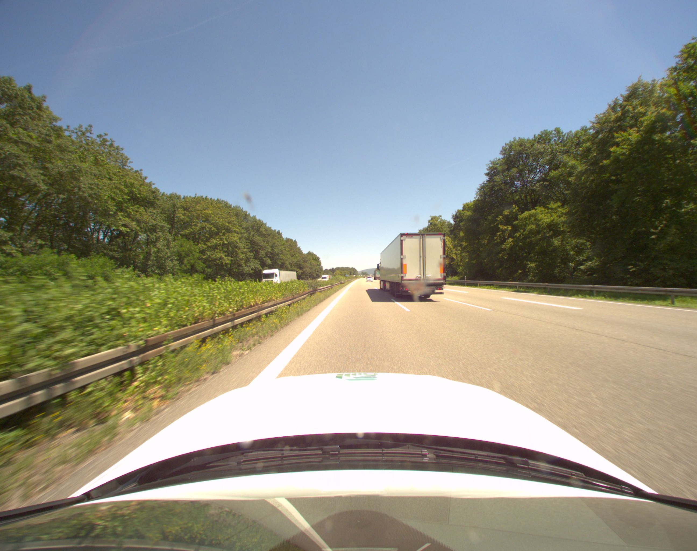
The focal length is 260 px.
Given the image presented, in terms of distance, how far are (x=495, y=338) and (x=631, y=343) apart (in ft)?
8.74

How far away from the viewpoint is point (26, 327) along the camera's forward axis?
7.85 ft

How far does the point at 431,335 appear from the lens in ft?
21.5

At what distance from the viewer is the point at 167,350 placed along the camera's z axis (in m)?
3.79

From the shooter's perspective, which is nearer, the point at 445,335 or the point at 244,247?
the point at 445,335

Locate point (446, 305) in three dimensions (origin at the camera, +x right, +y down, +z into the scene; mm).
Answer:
(4779, 1581, 13357)

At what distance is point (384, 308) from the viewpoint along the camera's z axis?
12225 millimetres

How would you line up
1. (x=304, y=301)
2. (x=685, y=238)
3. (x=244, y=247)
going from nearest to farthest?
(x=304, y=301) → (x=685, y=238) → (x=244, y=247)

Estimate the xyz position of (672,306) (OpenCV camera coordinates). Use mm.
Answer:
(14232, 1427, 11619)

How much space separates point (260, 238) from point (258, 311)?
216 ft

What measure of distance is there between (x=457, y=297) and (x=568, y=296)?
22.8 feet

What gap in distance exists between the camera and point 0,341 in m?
2.17

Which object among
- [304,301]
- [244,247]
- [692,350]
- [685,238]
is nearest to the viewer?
[692,350]

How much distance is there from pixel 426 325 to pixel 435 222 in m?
63.9

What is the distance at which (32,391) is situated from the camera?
2358 millimetres

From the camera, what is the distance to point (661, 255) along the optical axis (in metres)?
18.3

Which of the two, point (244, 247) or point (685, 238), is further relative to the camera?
point (244, 247)

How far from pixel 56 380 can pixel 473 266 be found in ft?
155

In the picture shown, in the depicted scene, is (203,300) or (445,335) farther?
(445,335)

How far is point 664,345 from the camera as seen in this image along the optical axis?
544cm

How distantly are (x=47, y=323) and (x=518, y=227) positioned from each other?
36540 millimetres

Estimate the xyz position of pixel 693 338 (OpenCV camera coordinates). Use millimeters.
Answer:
(7662, 1431, 5873)

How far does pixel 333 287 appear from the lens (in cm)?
2952
